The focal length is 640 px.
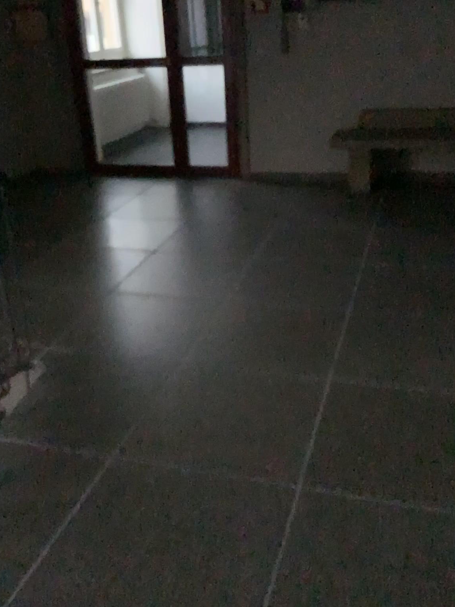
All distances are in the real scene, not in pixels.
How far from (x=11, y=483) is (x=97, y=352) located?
906 millimetres

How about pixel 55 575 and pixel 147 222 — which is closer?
pixel 55 575

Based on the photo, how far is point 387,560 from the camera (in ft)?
6.08

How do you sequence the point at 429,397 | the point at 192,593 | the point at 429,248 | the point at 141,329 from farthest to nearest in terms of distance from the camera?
the point at 429,248 → the point at 141,329 → the point at 429,397 → the point at 192,593

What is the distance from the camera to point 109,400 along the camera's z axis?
2669mm

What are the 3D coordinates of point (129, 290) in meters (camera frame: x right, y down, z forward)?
(-0.56, -0.08, 3.66)

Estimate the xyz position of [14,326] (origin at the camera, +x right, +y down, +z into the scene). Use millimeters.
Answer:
(-1115, 118, 3326)

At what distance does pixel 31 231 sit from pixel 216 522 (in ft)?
10.9

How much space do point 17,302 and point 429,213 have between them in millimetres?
2874

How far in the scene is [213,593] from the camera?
70.0 inches

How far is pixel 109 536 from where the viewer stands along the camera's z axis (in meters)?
1.99

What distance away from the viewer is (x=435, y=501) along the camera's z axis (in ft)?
6.72

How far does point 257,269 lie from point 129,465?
5.94 ft

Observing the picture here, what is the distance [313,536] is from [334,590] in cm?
20

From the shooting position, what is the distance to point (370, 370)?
277cm

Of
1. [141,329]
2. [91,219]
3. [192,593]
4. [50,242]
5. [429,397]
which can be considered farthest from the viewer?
[91,219]

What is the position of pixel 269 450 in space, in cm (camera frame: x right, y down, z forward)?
(15, 52, 231)

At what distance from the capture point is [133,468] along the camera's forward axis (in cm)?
227

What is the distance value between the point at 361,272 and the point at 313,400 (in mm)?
1354

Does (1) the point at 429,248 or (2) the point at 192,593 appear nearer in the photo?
(2) the point at 192,593

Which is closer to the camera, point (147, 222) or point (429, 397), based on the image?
point (429, 397)

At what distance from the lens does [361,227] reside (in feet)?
14.5

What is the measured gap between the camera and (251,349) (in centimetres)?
298
